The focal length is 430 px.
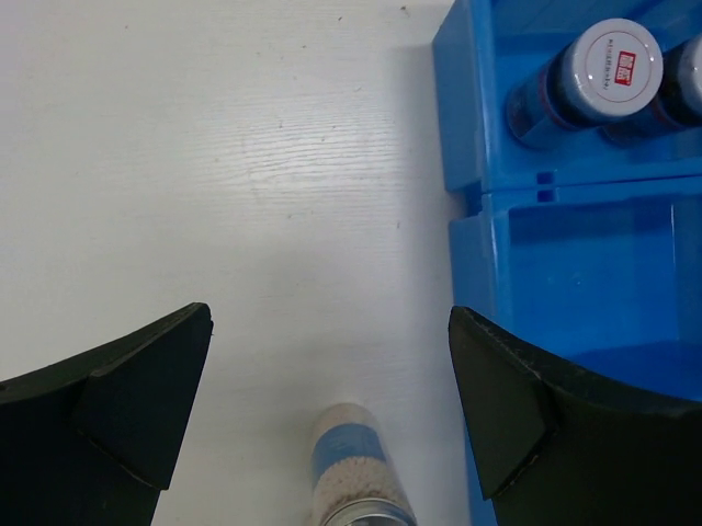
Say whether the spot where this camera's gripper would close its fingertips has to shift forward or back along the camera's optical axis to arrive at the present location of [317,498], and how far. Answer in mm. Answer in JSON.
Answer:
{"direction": "forward", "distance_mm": 109}

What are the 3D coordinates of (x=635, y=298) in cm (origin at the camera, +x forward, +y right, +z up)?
(38.0, 26.1, -2.8)

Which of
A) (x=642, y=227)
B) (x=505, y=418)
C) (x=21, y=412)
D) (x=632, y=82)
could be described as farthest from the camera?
(x=642, y=227)

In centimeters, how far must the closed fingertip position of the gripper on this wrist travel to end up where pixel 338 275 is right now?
20.8

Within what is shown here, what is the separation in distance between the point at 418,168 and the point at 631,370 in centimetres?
23.2

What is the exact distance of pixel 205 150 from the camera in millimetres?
343

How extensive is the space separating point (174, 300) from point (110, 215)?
0.084 metres

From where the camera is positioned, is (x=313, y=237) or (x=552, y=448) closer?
(x=552, y=448)

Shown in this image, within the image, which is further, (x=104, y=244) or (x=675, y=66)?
(x=104, y=244)

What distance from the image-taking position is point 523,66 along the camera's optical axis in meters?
0.362

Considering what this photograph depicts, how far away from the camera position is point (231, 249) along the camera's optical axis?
1.144ft

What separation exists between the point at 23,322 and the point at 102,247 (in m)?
0.086

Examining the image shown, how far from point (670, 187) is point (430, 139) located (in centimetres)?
17.1

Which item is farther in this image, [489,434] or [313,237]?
[313,237]

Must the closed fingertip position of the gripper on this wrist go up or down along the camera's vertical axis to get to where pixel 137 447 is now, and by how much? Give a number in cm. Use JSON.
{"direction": "down", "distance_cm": 2.6}

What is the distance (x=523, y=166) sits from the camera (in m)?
0.364

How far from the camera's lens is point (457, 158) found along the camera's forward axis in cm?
31.3

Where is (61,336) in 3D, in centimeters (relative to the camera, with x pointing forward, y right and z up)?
(34.0, -22.4, -5.6)

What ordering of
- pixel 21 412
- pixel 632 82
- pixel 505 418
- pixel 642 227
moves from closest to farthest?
pixel 21 412 < pixel 505 418 < pixel 632 82 < pixel 642 227

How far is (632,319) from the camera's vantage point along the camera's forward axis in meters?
0.380

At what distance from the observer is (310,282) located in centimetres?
35.6

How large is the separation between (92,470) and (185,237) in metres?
0.280

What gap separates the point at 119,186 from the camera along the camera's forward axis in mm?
338

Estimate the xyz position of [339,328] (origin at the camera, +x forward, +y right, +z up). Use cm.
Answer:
(36.0, -0.3, -5.1)

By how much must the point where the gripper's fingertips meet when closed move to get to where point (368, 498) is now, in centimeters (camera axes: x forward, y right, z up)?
(8.0, 1.9, -10.7)

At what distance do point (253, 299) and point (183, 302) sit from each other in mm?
56

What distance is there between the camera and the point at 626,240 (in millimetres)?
377
